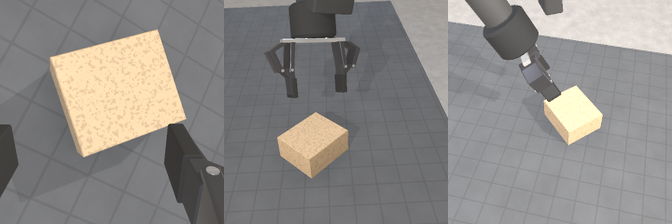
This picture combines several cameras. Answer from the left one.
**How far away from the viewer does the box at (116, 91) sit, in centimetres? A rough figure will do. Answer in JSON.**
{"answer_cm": 18}

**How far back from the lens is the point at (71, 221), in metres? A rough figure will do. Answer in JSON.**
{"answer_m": 0.21}

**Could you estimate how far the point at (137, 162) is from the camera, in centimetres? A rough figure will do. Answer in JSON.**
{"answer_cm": 22}

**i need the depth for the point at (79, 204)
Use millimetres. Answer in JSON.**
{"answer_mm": 208}

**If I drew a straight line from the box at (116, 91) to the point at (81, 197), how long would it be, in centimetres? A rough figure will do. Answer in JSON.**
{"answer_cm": 10}

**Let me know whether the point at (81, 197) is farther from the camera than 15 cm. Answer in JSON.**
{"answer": true}

